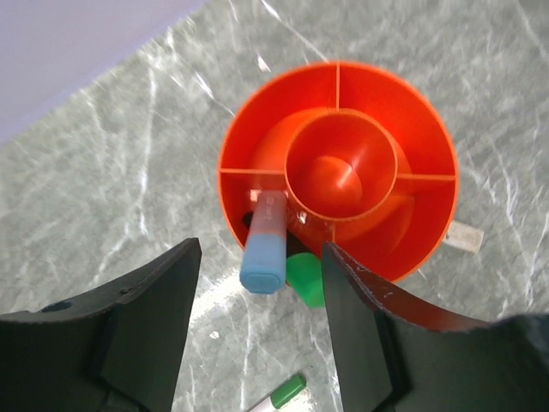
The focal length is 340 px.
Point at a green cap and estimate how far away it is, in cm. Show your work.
Location: (304, 278)
Edge pixels: (302, 253), (306, 305)
Apparent size = √((306 - 302)² + (305 - 253)²) = 52 px
Actual size ≈ 3.1 cm
Depth = focal length · actual size / apparent size = 340 · 3.1 / 52 = 20.3 cm
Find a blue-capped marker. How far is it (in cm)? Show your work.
Location: (267, 241)
Edge pixels: (246, 242), (286, 242)
Apparent size = 286 - 246 = 40 px
Actual size ≈ 2.2 cm
Depth = focal length · actual size / apparent size = 340 · 2.2 / 40 = 18.7 cm
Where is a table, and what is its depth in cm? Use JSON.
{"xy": [104, 154], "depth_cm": 32.3}
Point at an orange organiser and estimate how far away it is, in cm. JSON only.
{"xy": [429, 164], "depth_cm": 22.1}
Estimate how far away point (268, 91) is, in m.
0.218
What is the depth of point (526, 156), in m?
0.293
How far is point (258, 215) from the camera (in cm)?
21.2
